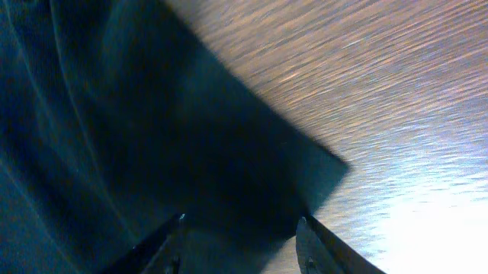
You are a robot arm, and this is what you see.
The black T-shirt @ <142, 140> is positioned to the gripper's left.
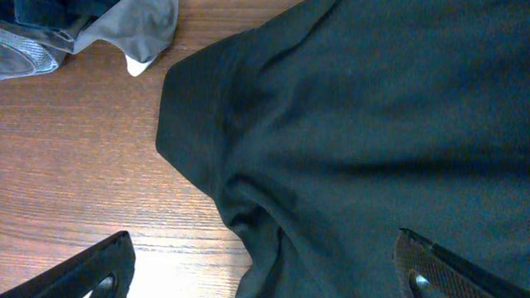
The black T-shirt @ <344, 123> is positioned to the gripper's right.
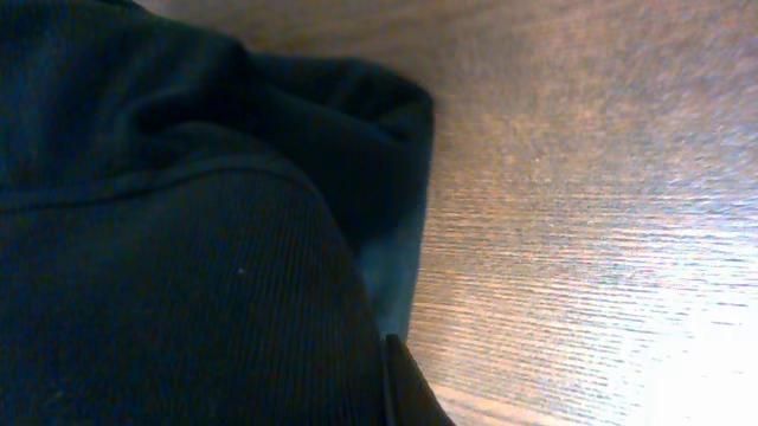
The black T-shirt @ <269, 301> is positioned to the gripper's left.
